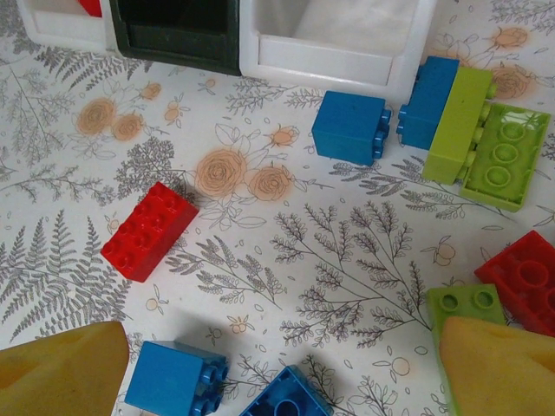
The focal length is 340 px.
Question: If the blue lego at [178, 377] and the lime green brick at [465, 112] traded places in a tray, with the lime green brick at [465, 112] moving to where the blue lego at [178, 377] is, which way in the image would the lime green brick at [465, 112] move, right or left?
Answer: Left.

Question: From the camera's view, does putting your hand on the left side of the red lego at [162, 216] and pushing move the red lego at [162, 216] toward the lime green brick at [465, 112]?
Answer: Yes.

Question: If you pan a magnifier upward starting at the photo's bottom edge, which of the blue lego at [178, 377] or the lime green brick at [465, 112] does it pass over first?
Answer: The blue lego.

